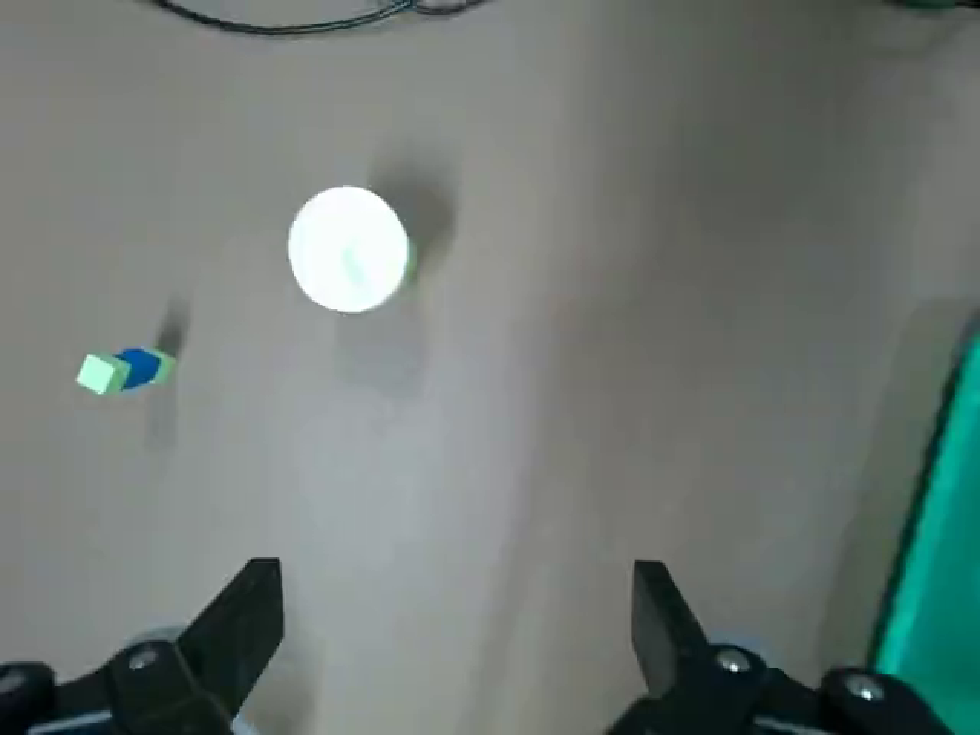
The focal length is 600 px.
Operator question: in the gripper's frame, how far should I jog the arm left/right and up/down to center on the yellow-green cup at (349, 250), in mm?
It's 83 millimetres to the left and 101 millimetres up in the gripper's frame.
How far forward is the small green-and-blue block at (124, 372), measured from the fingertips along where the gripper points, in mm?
About 258 millimetres.
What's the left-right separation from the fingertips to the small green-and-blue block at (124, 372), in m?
Maybe 0.254 metres to the left.
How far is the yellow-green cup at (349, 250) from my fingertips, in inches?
Close to 10.2 inches.
